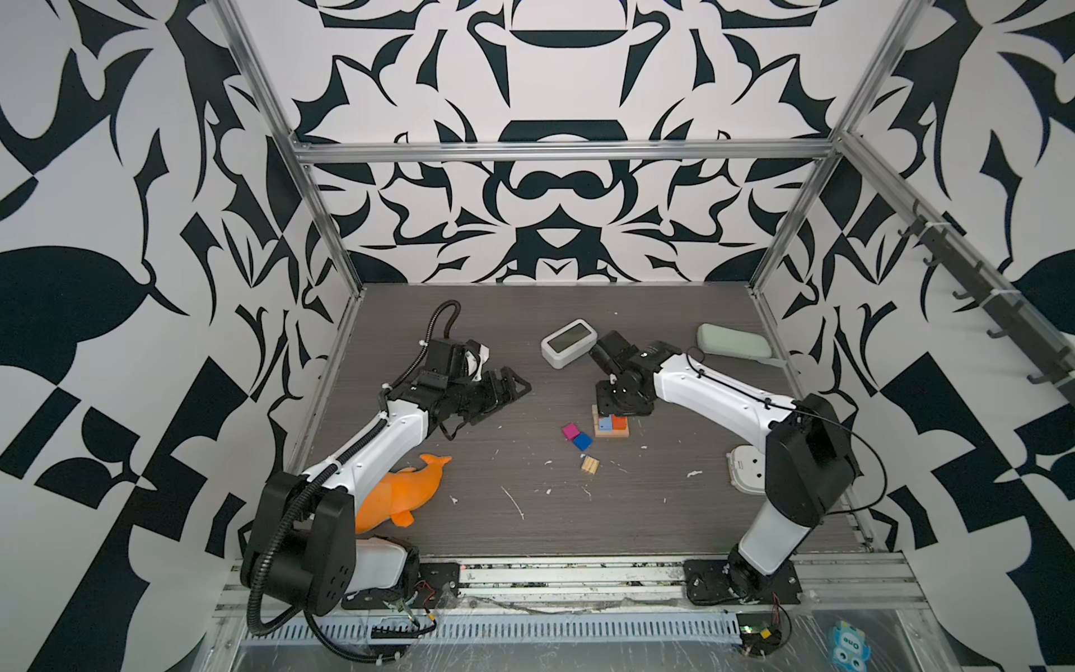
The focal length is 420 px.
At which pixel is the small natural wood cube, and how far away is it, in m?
(589, 465), 0.883 m
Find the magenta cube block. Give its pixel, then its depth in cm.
(571, 432), 93.9 cm
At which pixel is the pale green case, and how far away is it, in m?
(722, 339), 1.083 m
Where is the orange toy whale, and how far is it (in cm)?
(393, 498), 79.6 cm
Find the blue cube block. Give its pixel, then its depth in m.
(582, 441), 0.931 m
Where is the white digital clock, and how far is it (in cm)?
(571, 341), 104.7 cm
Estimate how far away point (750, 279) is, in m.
1.278
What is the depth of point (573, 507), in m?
0.840
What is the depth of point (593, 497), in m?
0.855
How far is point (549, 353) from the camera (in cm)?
103.1
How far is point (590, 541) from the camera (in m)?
0.803
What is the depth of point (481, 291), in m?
1.262
